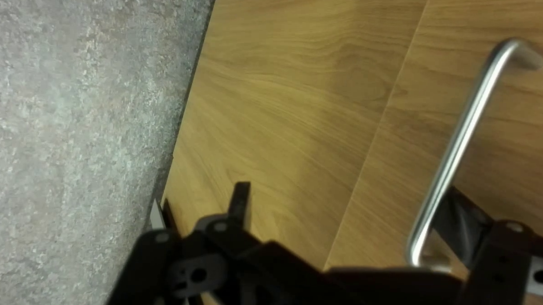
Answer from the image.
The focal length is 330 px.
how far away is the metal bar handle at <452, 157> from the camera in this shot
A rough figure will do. The depth is 15cm.
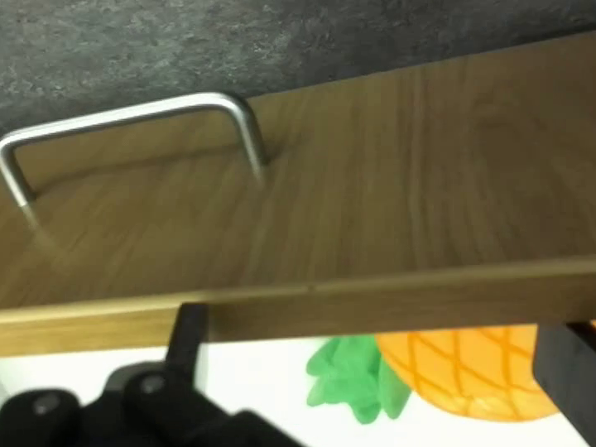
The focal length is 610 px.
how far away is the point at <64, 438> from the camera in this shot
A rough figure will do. The depth is 10cm.
